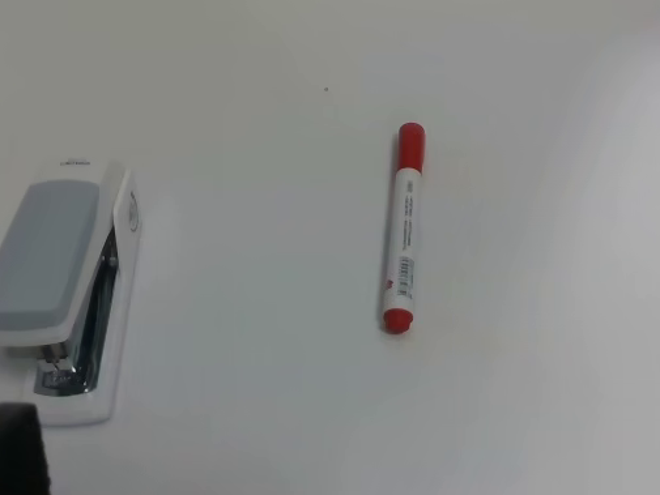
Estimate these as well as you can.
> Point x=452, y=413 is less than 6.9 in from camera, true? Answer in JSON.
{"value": false}
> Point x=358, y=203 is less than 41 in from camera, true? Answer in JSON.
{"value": true}
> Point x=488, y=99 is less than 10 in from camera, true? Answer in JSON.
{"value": false}
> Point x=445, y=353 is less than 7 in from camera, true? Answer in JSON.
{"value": false}
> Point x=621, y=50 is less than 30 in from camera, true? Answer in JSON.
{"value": true}
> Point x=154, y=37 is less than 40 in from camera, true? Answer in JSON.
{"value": true}
